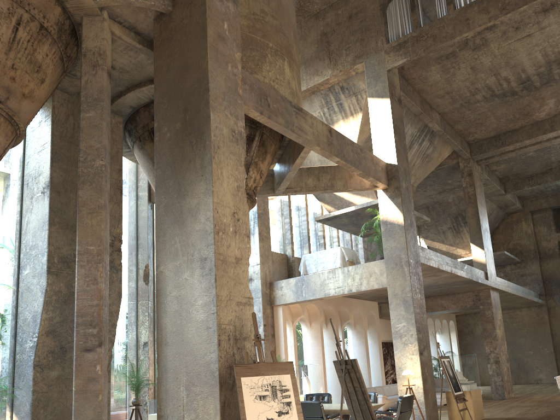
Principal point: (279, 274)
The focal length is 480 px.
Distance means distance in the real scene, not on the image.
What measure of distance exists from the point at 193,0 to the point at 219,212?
2959 mm

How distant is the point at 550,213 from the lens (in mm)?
24659

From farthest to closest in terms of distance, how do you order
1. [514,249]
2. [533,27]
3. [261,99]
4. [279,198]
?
[279,198] > [514,249] > [533,27] > [261,99]

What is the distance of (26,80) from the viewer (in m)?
6.25

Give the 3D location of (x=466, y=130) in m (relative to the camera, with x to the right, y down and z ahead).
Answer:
(6.59, -5.11, 17.00)

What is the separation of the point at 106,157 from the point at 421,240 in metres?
21.2

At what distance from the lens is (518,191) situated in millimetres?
21984

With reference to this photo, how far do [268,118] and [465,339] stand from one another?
21.7 m

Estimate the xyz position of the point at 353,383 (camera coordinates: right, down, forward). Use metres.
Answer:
(1.00, 1.47, 6.55)

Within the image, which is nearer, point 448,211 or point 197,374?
point 197,374

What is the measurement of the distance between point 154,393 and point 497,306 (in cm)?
1264

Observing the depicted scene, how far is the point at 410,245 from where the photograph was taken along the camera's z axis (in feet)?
38.0

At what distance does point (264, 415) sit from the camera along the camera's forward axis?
16.2 ft

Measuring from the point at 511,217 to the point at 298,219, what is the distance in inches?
1217

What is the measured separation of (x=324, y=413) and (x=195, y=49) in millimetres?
5923

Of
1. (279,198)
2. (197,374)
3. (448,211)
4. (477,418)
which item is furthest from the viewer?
(279,198)

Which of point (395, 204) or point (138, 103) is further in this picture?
point (395, 204)

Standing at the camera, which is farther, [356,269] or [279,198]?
[279,198]

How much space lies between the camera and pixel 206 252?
219 inches

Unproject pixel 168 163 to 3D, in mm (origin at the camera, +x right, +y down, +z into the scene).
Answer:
(-1447, -1446, 6219)

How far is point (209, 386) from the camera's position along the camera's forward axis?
17.3 ft

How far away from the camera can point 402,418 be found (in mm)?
8240

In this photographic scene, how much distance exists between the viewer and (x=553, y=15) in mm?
11486
